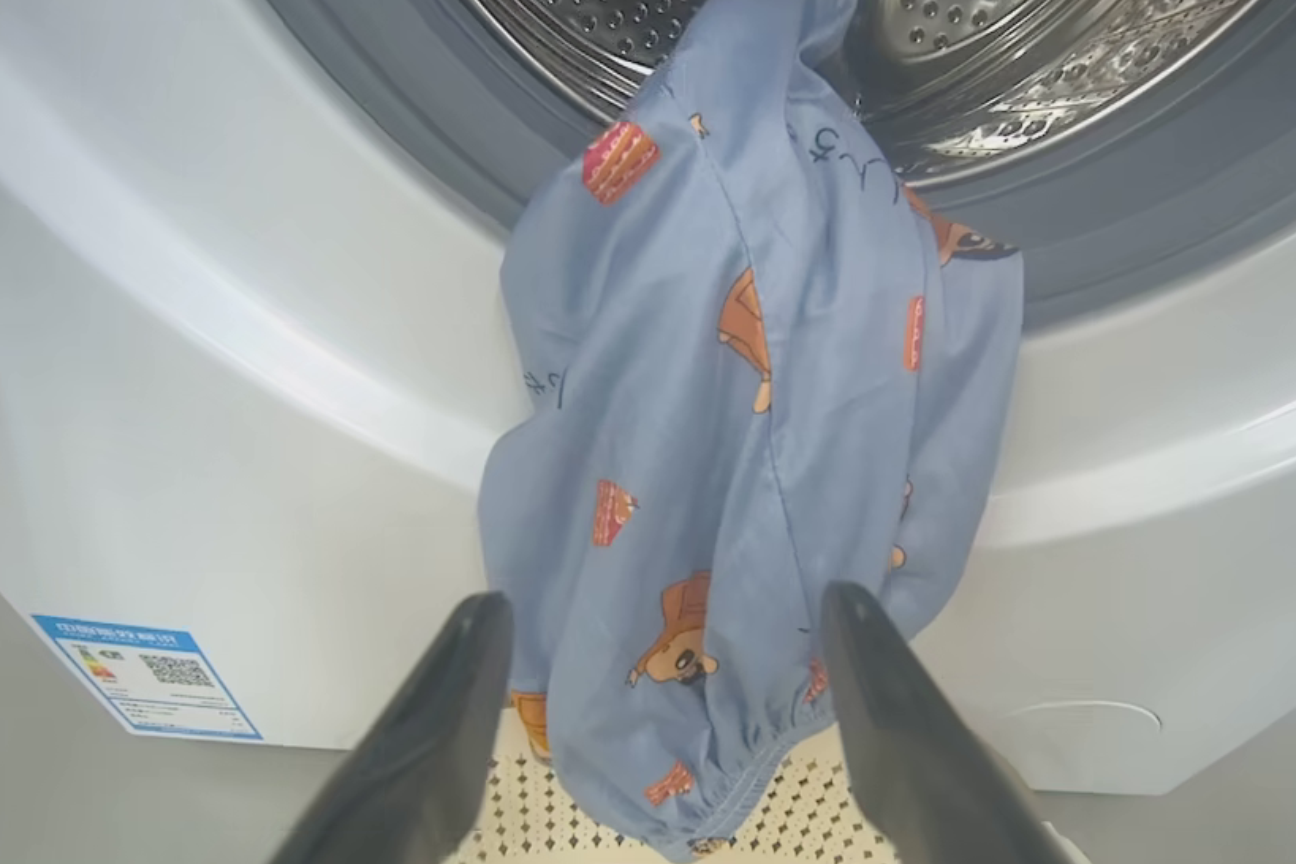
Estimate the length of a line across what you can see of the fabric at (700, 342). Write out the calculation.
Actual size ≈ 14.9 cm
Edges: (537, 197), (959, 572)
Apparent size = √((959 − 537)² + (572 − 197)²) = 565 px
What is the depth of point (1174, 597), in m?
0.28
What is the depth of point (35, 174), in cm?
17.3
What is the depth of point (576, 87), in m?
0.23
